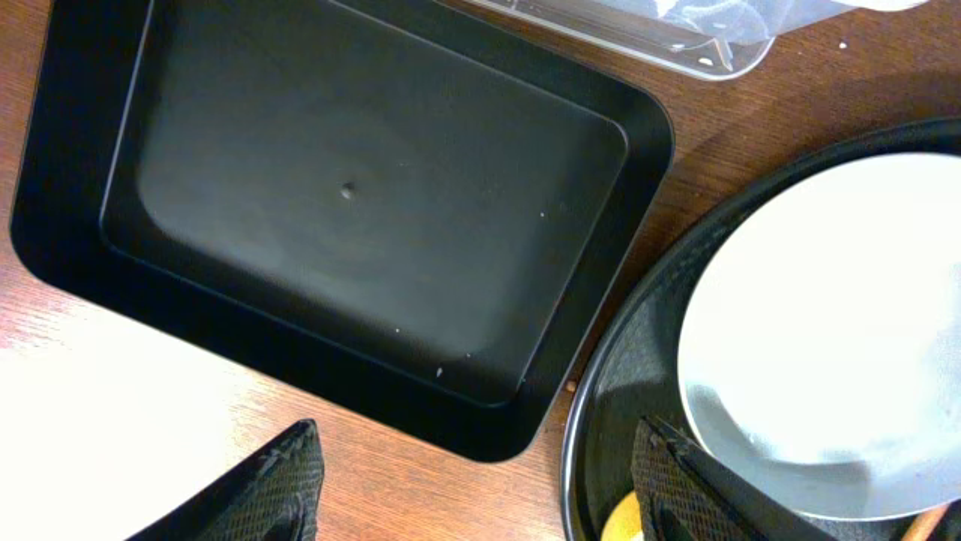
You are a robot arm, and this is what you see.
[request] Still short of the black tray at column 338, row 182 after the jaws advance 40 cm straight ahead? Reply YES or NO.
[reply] NO
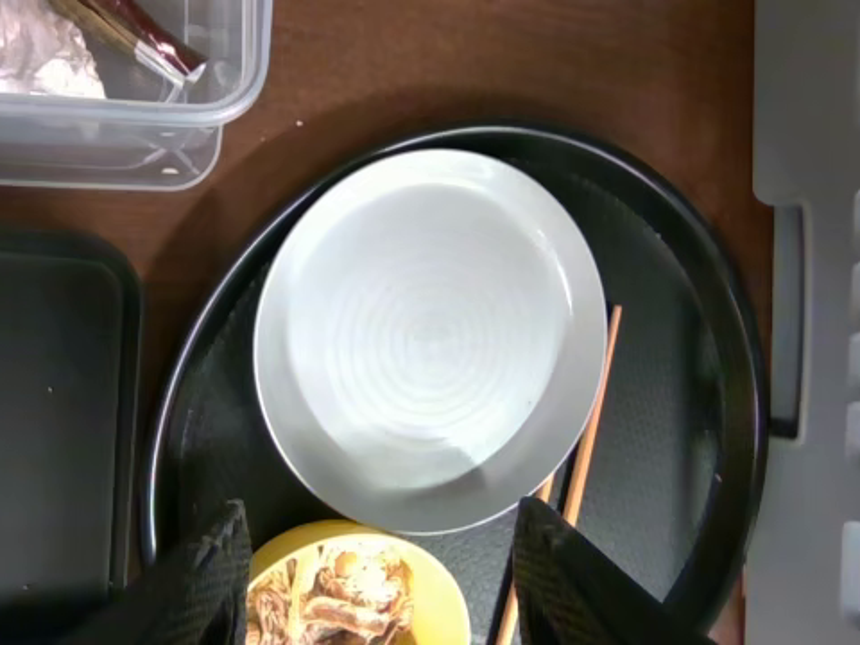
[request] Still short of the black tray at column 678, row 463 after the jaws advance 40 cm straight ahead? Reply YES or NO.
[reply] NO
